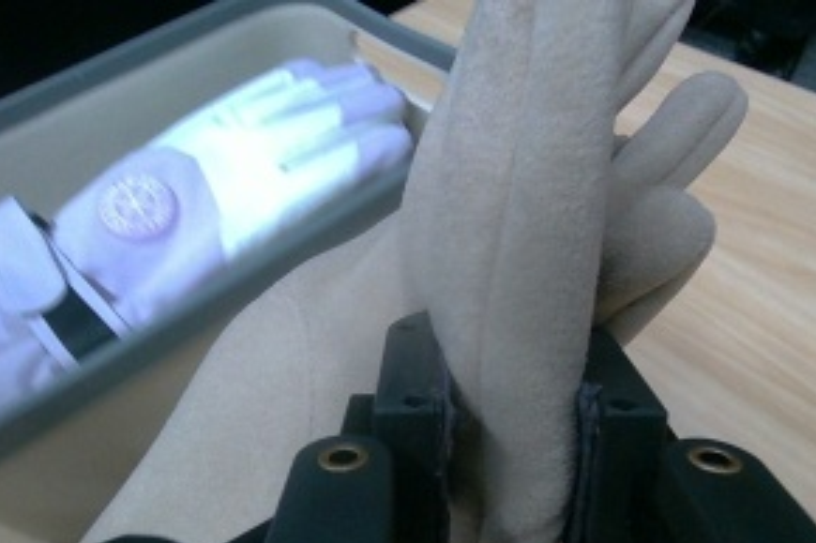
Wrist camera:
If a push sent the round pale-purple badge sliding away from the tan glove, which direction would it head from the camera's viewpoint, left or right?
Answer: left
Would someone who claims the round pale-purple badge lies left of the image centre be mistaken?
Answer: no
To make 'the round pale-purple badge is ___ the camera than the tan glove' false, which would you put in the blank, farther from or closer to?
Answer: closer to
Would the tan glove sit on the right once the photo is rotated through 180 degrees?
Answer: no
